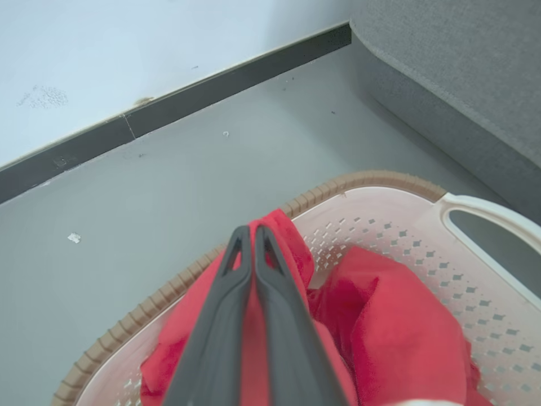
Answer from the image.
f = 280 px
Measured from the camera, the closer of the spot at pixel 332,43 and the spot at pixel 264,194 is the spot at pixel 264,194.
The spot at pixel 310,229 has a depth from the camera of 8.2 in.
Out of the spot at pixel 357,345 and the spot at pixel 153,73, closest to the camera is the spot at pixel 357,345.
